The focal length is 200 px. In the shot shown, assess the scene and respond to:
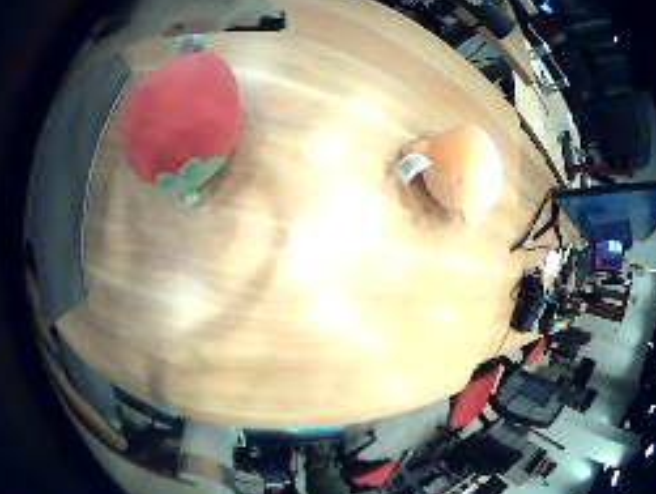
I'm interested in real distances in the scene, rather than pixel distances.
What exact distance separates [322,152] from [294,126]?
0.149 ft

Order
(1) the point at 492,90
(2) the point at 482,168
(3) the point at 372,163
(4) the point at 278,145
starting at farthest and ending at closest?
(1) the point at 492,90
(3) the point at 372,163
(4) the point at 278,145
(2) the point at 482,168

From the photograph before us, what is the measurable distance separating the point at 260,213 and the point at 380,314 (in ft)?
0.655

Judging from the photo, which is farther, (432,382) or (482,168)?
(432,382)

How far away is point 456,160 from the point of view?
15.9cm

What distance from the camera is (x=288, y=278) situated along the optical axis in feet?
0.744

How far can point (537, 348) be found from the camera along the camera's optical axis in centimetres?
103.5

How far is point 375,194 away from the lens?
23.3cm

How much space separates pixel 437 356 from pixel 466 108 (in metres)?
0.475

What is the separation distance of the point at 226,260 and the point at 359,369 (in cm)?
23.2

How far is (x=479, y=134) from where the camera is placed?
14.9 centimetres

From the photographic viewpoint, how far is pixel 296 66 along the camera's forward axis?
188mm

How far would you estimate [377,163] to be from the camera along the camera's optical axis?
8.97 inches

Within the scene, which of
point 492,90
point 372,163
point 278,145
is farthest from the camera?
point 492,90

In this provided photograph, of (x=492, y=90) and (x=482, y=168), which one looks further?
(x=492, y=90)

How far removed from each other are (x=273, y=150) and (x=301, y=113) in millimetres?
55

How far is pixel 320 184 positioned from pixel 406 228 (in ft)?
0.422

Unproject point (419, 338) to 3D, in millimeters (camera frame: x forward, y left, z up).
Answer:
(282, -142, -154)

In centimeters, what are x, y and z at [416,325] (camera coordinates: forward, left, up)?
(27.6, -13.4, -12.7)

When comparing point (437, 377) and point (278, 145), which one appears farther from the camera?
point (437, 377)

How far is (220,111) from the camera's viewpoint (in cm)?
12.7

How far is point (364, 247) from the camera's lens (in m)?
0.240

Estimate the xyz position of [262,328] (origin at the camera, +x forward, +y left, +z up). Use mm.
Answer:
(228, 81, -96)
